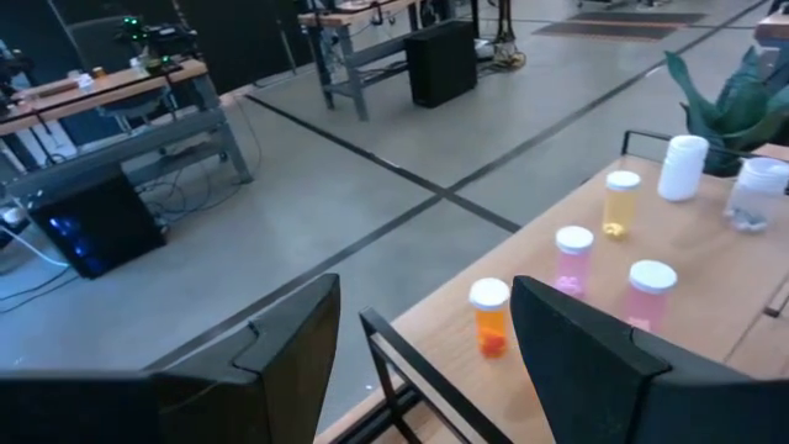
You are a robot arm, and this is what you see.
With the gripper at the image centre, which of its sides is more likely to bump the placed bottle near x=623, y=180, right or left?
right

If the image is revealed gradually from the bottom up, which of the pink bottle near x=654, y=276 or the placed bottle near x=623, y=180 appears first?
the pink bottle

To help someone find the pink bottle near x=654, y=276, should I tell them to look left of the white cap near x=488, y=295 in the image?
no

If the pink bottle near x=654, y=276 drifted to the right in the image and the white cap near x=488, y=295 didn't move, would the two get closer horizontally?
no

